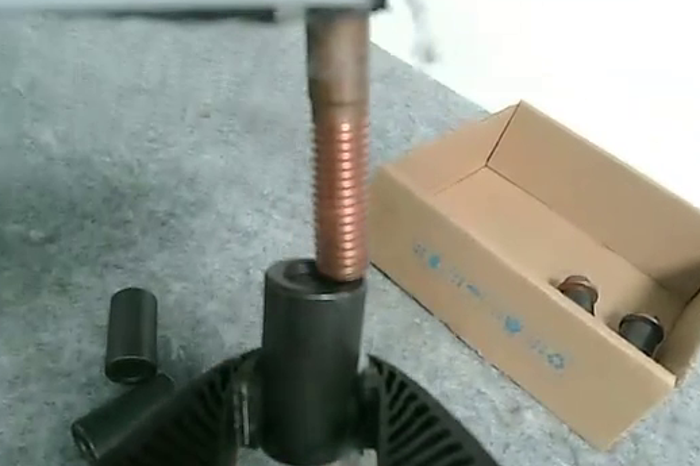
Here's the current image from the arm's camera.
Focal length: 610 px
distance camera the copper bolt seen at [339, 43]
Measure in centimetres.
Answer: 9.2 cm
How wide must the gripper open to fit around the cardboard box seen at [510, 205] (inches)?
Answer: 6.1 in
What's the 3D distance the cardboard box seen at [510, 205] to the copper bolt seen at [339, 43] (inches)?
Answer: 12.1 in
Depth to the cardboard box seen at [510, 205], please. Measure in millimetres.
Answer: 382 mm
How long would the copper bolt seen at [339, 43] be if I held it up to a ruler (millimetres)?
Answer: 44 mm
